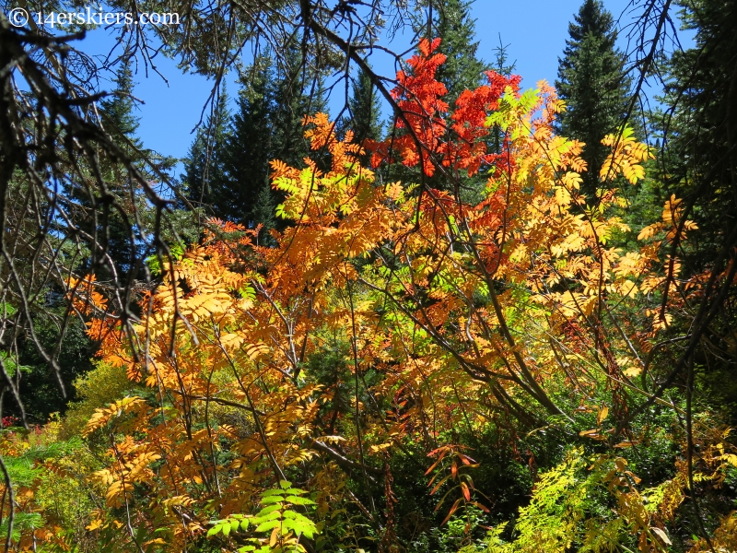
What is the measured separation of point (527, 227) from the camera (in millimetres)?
3473

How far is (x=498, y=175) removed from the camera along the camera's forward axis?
3479 millimetres

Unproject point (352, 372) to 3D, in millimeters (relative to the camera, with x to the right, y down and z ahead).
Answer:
(-163, 971, 4977)

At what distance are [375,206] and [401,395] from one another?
2.25m

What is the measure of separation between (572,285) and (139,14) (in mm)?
3345

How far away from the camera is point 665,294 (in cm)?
105

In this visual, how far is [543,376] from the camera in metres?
4.77

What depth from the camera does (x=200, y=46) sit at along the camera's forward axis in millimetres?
2980

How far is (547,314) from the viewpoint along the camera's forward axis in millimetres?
3877

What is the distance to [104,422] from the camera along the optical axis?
8.74 feet

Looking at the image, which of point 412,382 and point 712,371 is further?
point 712,371

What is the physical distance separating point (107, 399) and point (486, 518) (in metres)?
9.54

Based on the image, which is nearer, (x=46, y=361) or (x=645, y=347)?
(x=46, y=361)

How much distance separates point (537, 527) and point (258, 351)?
1460 millimetres

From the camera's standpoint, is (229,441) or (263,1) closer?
(263,1)

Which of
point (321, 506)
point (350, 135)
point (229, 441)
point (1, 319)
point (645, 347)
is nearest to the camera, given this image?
point (1, 319)

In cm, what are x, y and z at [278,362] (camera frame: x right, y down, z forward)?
(-61, 58, 335)

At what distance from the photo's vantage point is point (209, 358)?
3.00 m

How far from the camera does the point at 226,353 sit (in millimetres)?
2293

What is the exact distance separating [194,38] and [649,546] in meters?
3.11

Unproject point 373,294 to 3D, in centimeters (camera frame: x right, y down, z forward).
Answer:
(4, 14, 387)

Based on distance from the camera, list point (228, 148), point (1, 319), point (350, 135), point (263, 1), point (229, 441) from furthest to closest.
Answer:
point (228, 148) > point (229, 441) > point (350, 135) > point (263, 1) > point (1, 319)

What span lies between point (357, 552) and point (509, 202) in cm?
225
